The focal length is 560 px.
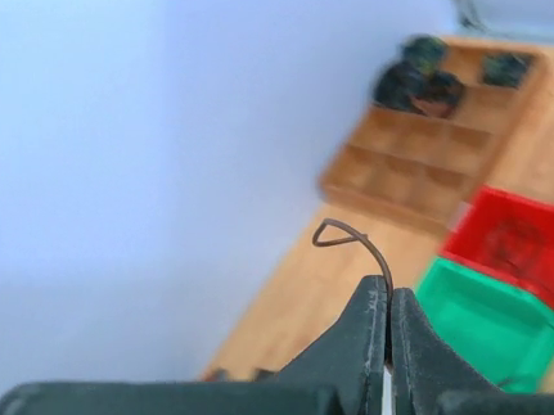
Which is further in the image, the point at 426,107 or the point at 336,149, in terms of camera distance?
the point at 336,149

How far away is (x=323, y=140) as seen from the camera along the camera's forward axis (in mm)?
944

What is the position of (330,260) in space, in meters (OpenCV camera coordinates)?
(0.089, 0.085, 0.896)

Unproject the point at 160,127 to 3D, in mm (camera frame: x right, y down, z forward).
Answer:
(-144, -102, 759)

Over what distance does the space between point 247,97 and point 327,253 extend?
27.6 centimetres

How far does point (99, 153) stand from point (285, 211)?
318 millimetres

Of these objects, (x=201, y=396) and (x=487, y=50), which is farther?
(x=487, y=50)

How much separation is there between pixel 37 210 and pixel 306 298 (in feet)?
1.28

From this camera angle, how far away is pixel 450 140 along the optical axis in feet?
2.85

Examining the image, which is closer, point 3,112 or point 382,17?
point 3,112

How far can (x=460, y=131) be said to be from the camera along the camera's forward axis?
0.85 meters

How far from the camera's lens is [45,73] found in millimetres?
663

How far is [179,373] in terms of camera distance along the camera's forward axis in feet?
2.91

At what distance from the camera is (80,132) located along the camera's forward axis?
70.2 centimetres

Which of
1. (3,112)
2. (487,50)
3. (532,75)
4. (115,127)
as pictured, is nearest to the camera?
(3,112)

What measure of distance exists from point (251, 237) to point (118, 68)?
323 mm

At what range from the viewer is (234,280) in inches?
35.65

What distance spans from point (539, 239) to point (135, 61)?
1.845ft

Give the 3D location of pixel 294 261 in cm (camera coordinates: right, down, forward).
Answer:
(3.3, 9.0, 93.6)

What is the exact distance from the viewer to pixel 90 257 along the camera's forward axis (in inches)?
29.51

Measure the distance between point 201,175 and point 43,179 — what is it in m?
0.20

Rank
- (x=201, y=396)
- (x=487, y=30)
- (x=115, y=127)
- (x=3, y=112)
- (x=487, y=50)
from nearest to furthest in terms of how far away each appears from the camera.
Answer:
(x=201, y=396)
(x=3, y=112)
(x=115, y=127)
(x=487, y=50)
(x=487, y=30)

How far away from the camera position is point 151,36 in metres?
0.72
